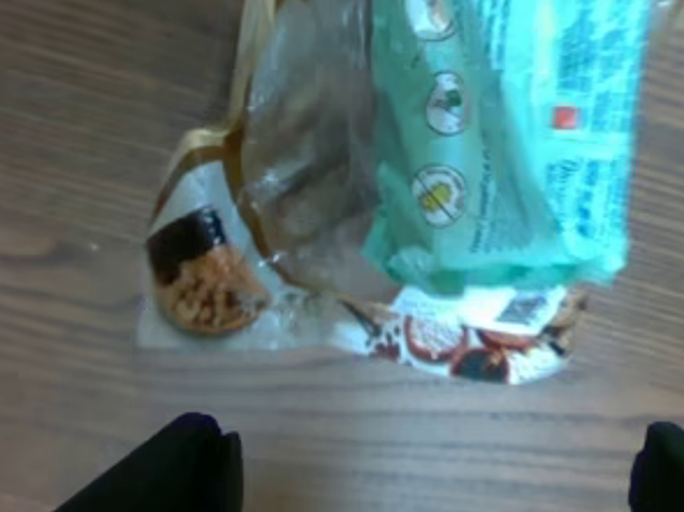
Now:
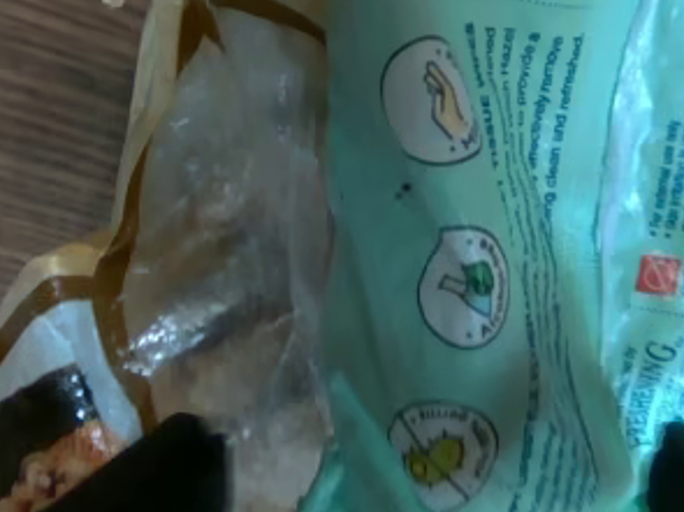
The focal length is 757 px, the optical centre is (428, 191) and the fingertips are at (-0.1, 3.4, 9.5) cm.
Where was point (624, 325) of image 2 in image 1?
[546, 148]
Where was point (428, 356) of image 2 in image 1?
[429, 141]
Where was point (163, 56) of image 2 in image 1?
[265, 3]
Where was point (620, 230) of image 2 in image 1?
[541, 91]
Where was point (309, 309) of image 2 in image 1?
[360, 152]
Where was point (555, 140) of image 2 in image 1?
[500, 38]
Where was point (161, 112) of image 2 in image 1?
[262, 41]
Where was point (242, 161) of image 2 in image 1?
[314, 70]
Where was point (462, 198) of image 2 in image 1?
[445, 58]
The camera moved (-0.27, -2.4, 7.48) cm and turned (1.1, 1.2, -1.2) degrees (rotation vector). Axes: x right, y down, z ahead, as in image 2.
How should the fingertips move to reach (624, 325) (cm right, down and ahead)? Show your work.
In image 1: (546, 148)
Lens distortion: small
Without the rotation = (546, 148) rotated by (-1.1, -1.2, 1.2) degrees = (530, 165)
Shift in y = 165 - 325 = -160 px
Pixels from centre = 165 - 191 = -26 px
Depth = (focal length × move down - pixels from centre × move ahead) / shift = (757 × (-2.4) - (-26) × 7.48) / (-160) = (-1816.8 - (-194.48)) / (-160) = -1622.32 / (-160) = 10.1 cm
Right of the camera = (x - centre x) × depth / focal length = (624 - 428) × 10.1 / 757 = 2.6 cm
Down from the camera = (y - centre y) × depth / focal length = (325 - 191) × 10.1 / 757 = 1.8 cm
From the fingertips = (right, down, depth) - fingertips = (2.6, 1.8, 10.1) - (-0.1, 3.4, 9.5) = (2.7, -1.6, 0.6) cm
Between the fingers? maybe
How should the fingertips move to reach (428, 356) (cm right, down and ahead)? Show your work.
In image 1: (429, 141)
Lens distortion: small
Without the rotation = (429, 141) rotated by (-1.1, -1.2, 1.2) degrees = (414, 155)
Shift in y = 155 - 356 = -201 px
Pixels from centre = 155 - 191 = -36 px
Depth = (focal length × move down - pixels from centre × move ahead) / shift = (757 × (-2.4) - (-36) × 7.48) / (-201) = (-1816.8 - (-269.28)) / (-201) = -1547.52 / (-201) = 7.7 cm
Right of the camera = (x - centre x) × depth / focal length = (428 - 428) × 7.7 / 757 = 0.0 cm
Down from the camera = (y - centre y) × depth / focal length = (356 - 191) × 7.7 / 757 = 1.7 cm
From the fingertips = (right, down, depth) - fingertips = (0.0, 1.7, 7.7) - (-0.1, 3.4, 9.5) = (0.1, -1.7, -1.8) cm
Between the fingers? no
